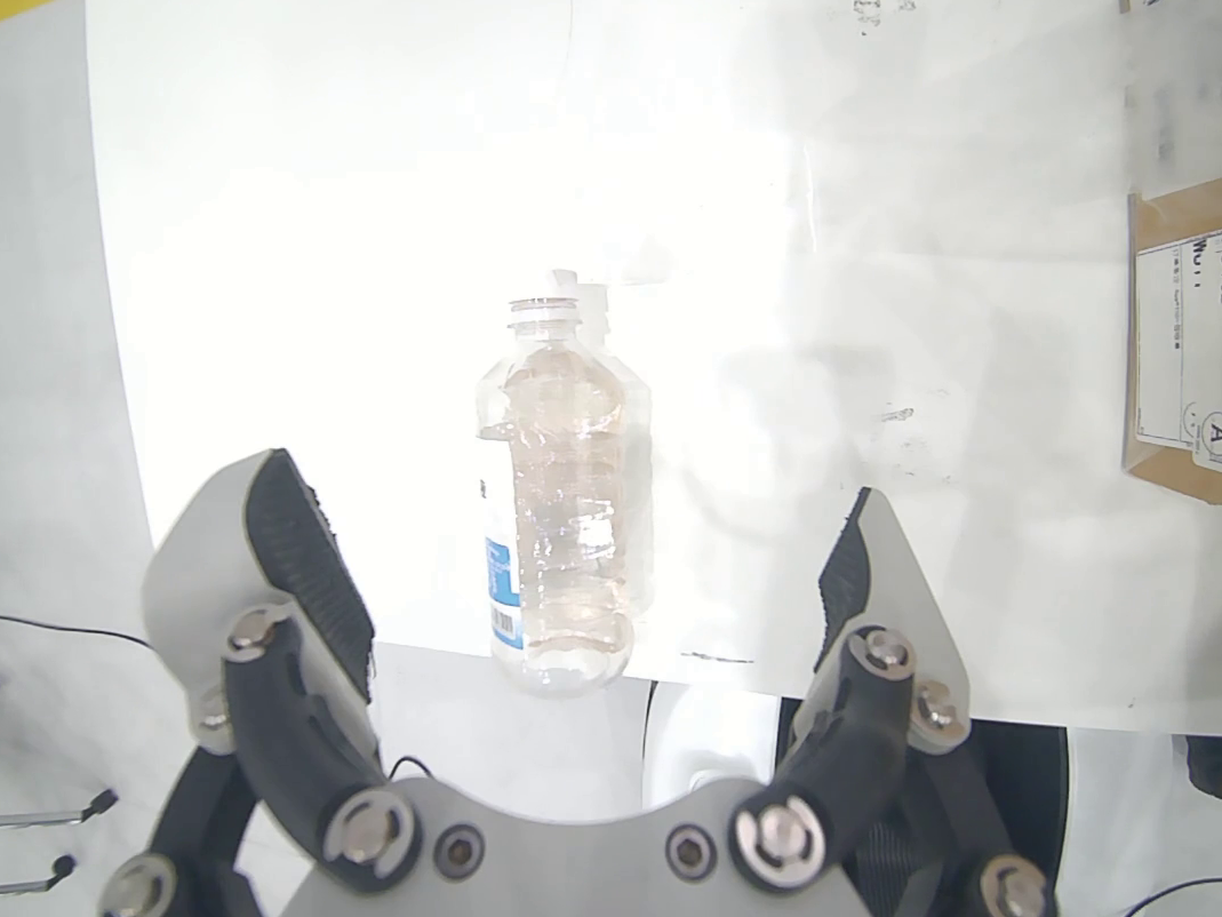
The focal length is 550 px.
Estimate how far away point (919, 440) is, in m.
0.239
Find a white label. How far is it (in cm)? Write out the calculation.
Position in the image: (497, 480)
Opposite edges: (494, 441), (507, 650)
Size in pixels = √((507 − 494)² + (650 − 441)²) = 209 px
True size ≈ 9.1 cm
Depth = focal length × true size ÷ size in pixels = 550 × 9.1 ÷ 209 = 23.9 cm
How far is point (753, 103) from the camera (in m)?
0.222
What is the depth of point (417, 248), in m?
0.266
